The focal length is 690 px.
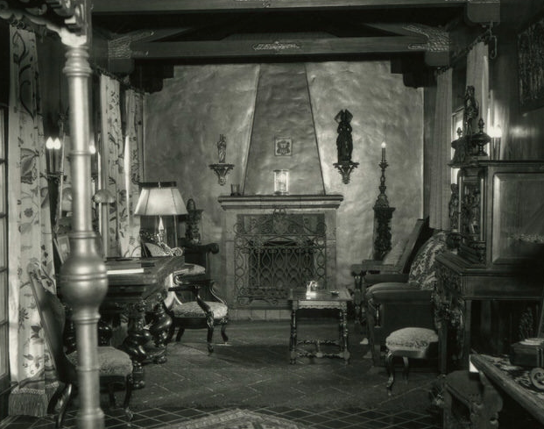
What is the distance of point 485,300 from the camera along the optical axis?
198 inches

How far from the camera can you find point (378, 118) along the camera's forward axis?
10158 mm

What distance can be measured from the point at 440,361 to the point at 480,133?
6.45ft

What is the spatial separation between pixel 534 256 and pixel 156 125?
677cm

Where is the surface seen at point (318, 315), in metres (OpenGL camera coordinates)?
(0.48, -1.06, -7.37)

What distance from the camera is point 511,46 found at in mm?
5945

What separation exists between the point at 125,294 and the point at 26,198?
44.6 inches

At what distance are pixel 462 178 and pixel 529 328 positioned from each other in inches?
59.8

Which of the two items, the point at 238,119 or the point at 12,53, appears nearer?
the point at 12,53

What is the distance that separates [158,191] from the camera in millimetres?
7040

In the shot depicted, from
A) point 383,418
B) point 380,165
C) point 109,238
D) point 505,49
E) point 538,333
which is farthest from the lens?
point 380,165

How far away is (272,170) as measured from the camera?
10200 millimetres

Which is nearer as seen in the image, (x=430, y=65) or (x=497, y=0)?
(x=497, y=0)

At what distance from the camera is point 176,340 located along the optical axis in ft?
25.5

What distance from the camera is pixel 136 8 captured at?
6.75 m

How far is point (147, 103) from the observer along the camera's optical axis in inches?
406

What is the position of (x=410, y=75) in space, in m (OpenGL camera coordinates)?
(2.01, 2.05, -10.02)

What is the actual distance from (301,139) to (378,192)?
138cm

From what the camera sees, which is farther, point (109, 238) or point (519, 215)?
point (109, 238)

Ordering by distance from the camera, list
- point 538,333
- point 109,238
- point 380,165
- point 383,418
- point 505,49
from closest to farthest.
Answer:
point 538,333 < point 383,418 < point 505,49 < point 109,238 < point 380,165

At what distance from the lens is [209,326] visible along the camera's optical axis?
23.8 ft

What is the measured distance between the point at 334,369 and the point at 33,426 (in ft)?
9.09

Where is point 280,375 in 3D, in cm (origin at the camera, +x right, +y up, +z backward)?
(7, -145, -630)
